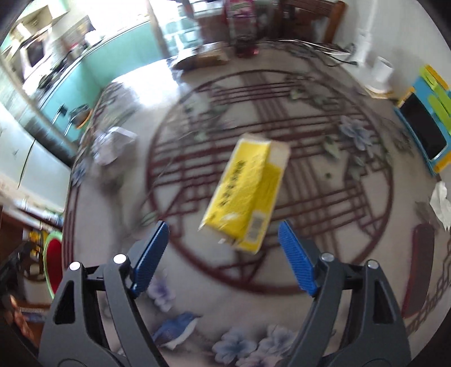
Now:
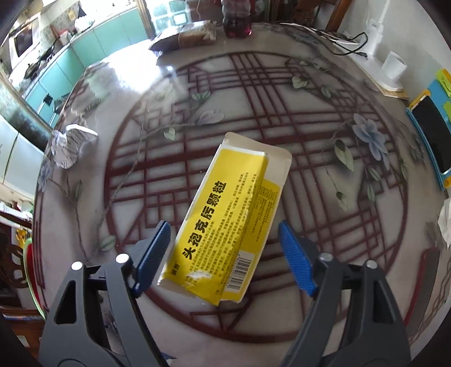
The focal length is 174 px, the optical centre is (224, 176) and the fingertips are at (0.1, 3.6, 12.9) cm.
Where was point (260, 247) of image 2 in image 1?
[270, 208]
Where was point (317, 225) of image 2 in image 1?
[311, 197]
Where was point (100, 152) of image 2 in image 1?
[140, 150]
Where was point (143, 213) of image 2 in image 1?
[182, 192]
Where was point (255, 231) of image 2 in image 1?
[265, 198]
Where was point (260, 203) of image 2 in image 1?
[269, 179]
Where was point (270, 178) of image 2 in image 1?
[275, 162]
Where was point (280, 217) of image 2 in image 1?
[283, 191]
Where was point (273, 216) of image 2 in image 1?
[277, 189]
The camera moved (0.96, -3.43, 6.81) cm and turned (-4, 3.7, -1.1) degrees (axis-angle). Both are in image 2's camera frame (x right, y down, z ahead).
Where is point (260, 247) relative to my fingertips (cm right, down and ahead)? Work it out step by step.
In image 1: (270, 208)
Lens distortion: small
Corrected for the turn = (270, 208) rotated by (4, -3.7, 1.1) degrees = (257, 196)
Parallax in y = 196 - 247 = -51 px
Pixels from centre = 196 - 176 = 20 px
Depth = (focal length * move down - pixels from centre * move ahead) / parallax = (174 * (-3.43) - 20 * 6.81) / (-51) = (-596.82 - 136.2) / (-51) = -733.02 / (-51) = 14.4 cm
Right of the camera ≈ 3.2 cm
Down from the camera ≈ 6.3 cm
Offset = (right, down, depth) - fingertips = (3.2, 6.3, 14.4) - (0.1, 3.6, 12.9) = (3.1, 2.7, 1.5) cm
Between the fingers? no
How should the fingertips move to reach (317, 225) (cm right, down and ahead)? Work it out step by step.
In image 1: (311, 197)
Lens distortion: too large to triangulate
Depth ≈ 14.8 cm
Right of the camera ≈ 9.1 cm
Down from the camera ≈ 4.8 cm
Offset = (right, down, depth) - fingertips = (9.1, 4.8, 14.8) - (0.1, 3.6, 12.9) = (9.0, 1.2, 1.9) cm
Between the fingers? no
